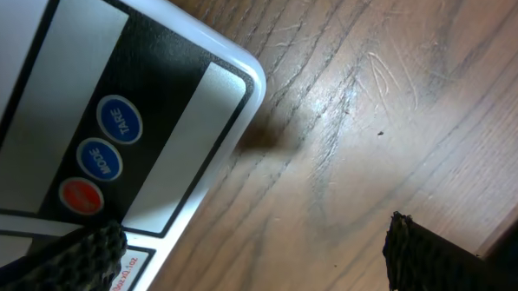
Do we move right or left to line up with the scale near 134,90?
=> My answer: left.
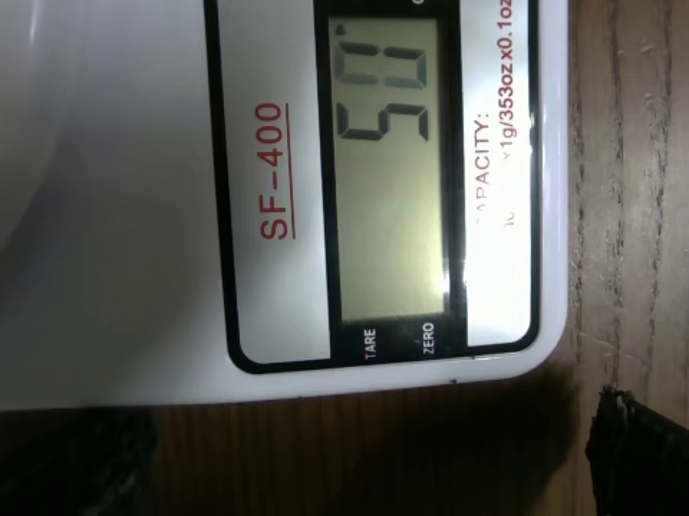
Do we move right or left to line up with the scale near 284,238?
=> My answer: left.
